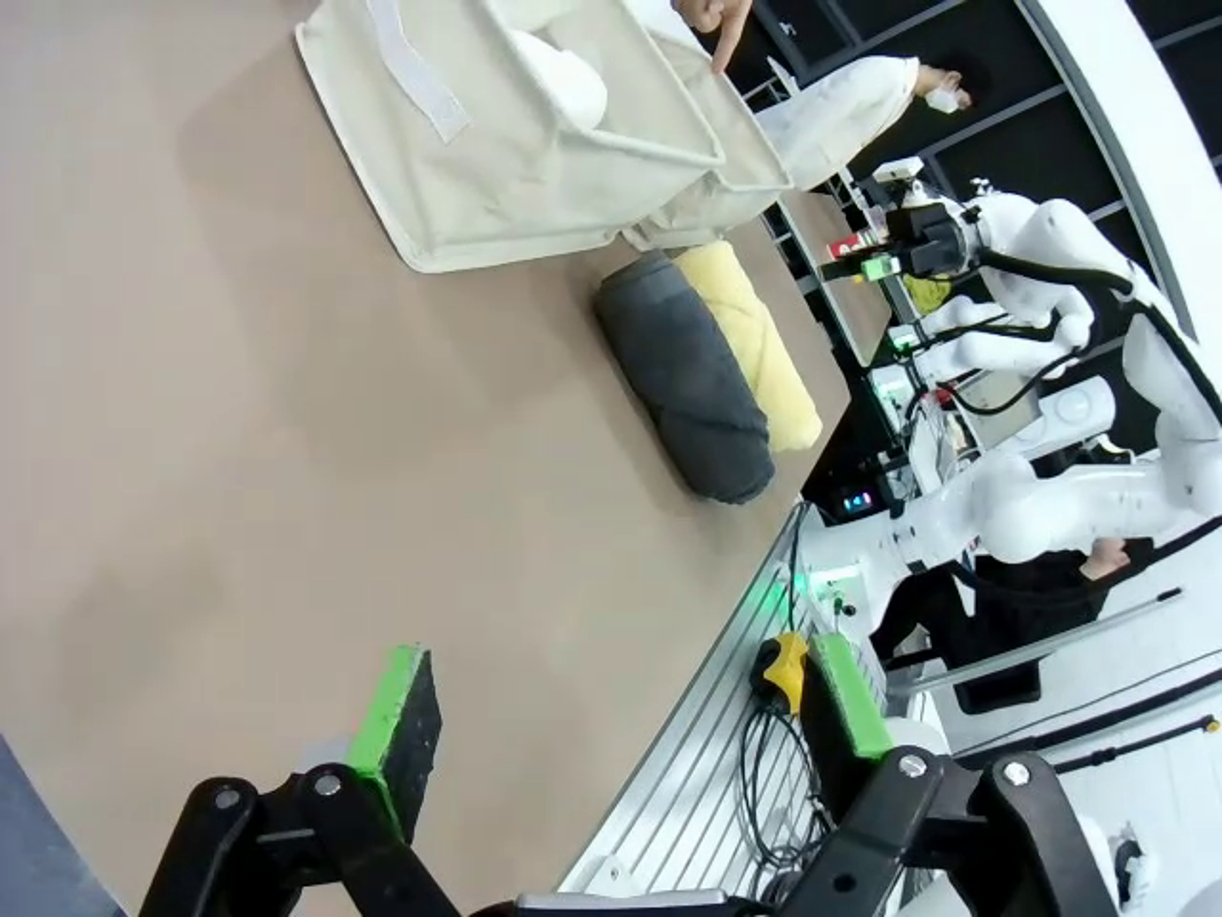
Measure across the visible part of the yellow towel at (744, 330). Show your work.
Real span ≈ 22.3 cm
Opposite edges: (700, 246), (805, 448)
Span in pixels = sqrt((805 - 700)^2 + (448 - 246)^2) = 228 px
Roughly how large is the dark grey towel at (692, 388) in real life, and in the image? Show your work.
Real span ≈ 20.4 cm
Opposite edges: (627, 268), (752, 498)
Span in pixels = sqrt((752 - 627)^2 + (498 - 268)^2) = 262 px
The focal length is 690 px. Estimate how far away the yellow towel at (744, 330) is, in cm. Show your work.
Distance = focal length * real span / span in pixels = 690 * 22.3 / 228 = 67.5 cm
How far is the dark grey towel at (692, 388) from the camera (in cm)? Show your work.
Distance = focal length * real span / span in pixels = 690 * 20.4 / 262 = 53.7 cm
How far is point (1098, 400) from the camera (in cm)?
344.6
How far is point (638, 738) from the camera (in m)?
0.406
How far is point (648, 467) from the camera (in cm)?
52.7
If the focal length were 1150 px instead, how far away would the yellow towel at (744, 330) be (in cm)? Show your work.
Distance = focal length * real span / span in pixels = 1150 * 22.3 / 228 = 112.5 cm
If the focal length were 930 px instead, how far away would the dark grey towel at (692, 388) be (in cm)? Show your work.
Distance = focal length * real span / span in pixels = 930 * 20.4 / 262 = 72.4 cm
